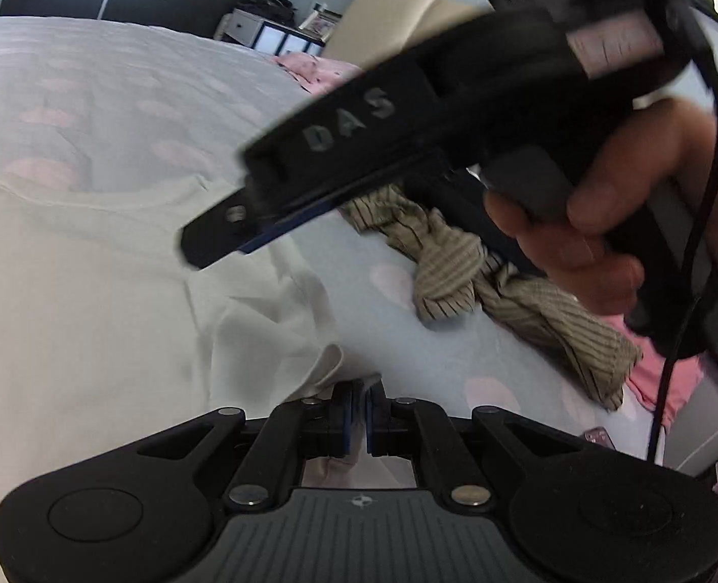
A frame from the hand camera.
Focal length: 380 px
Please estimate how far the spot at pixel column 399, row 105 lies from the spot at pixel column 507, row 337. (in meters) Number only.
0.398

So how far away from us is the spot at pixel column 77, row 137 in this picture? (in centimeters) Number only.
29.9

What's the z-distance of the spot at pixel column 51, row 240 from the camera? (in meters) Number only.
0.198

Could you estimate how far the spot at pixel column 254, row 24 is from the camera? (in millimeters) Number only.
1389

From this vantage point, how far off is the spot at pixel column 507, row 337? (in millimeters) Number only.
427

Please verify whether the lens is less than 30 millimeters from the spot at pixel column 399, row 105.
No

